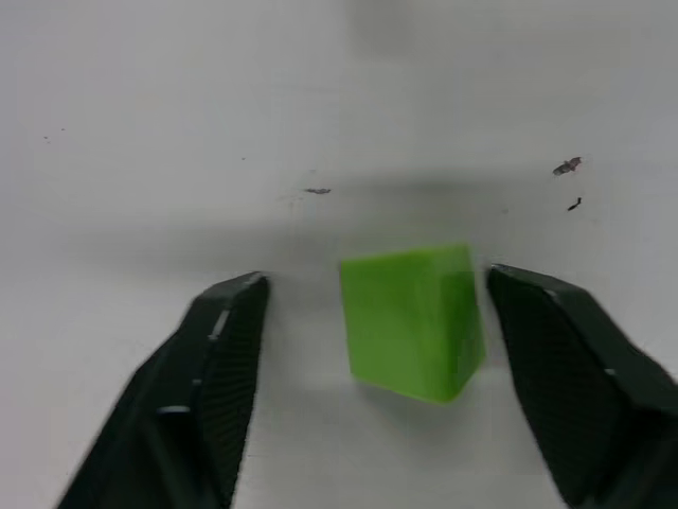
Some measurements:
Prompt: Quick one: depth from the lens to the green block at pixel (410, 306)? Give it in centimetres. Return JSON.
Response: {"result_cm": 8.7}

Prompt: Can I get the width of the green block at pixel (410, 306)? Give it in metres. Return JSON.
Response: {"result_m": 0.032}

